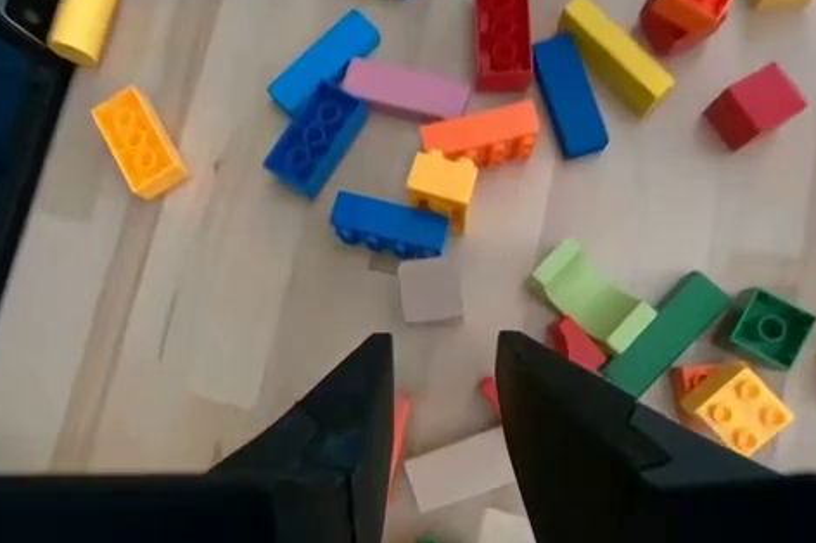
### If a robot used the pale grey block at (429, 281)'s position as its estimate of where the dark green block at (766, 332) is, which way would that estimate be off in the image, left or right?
Left

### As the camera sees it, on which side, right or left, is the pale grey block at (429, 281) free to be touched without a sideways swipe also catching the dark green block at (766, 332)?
Left

